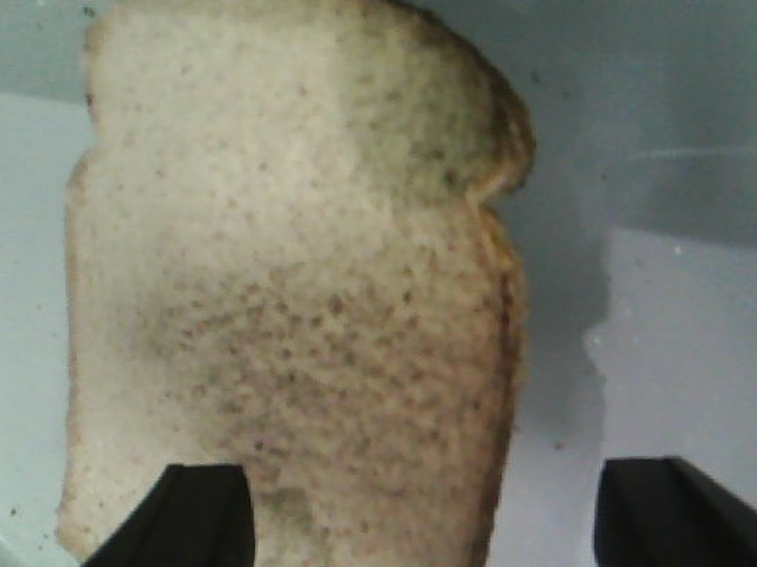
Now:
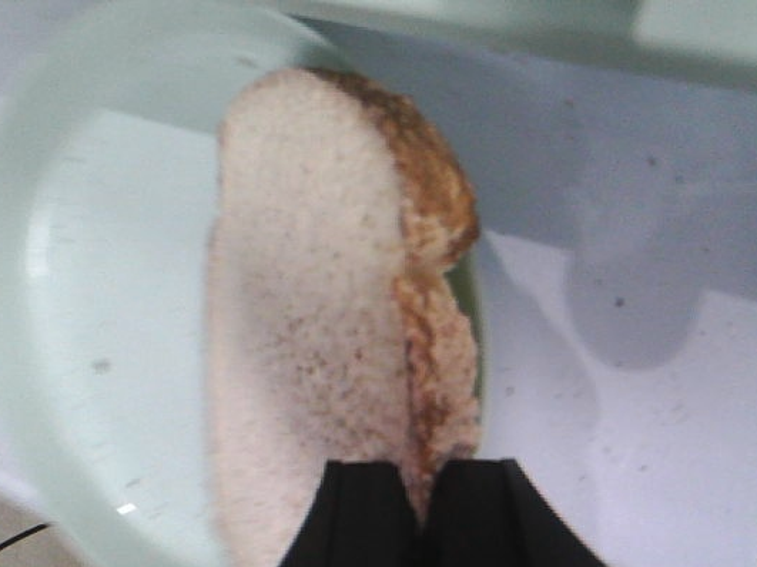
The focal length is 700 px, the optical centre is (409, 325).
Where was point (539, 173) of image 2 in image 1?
hidden
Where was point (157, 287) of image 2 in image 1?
[18, 282]
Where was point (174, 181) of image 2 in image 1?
[22, 160]
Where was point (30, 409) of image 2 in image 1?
out of view
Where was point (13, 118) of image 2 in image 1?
out of view
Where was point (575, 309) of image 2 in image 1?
hidden
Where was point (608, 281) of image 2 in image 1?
hidden
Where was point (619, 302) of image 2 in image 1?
hidden
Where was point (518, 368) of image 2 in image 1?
hidden
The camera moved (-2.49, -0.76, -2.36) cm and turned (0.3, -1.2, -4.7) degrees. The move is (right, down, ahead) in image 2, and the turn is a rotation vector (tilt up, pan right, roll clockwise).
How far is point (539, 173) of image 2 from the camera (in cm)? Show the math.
In image 1: hidden, so can't triangulate
Depth by eye ≈ 17.6 cm
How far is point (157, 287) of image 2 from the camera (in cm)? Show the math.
In image 1: (18, 282)
Lens distortion: small
Without the rotation = (18, 282) rotated by (-0.3, 1.2, 4.7) degrees = (42, 255)
Parallax in x = 42 − 157 = -115 px
Pixels from centre = 42 − 409 = -367 px
Depth = (focal length × move right − pixels from centre × move ahead) / parallax = (700 × (-2.49) − (-367) × (-2.36)) / (-115) = (-1743 − 866.12) / (-115) = -2609.12 / (-115) = 22.7 cm
